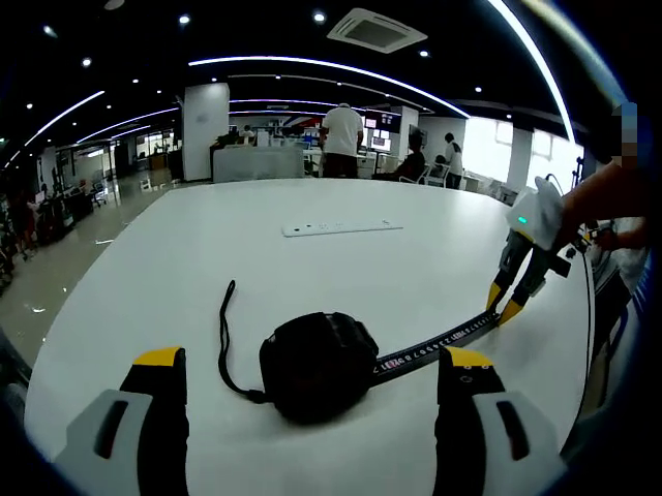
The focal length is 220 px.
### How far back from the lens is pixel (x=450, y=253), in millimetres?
Roughly 414 millimetres.

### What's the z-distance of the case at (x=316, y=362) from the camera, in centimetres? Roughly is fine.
The camera is 12 centimetres from the case at (x=316, y=362).

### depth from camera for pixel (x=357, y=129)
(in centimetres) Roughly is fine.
That's 273 centimetres.

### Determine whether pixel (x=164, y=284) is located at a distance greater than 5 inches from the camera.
Yes

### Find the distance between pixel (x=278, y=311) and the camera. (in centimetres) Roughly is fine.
Close to 25 centimetres.

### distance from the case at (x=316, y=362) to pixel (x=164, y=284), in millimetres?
Somewhere around 271 millimetres.

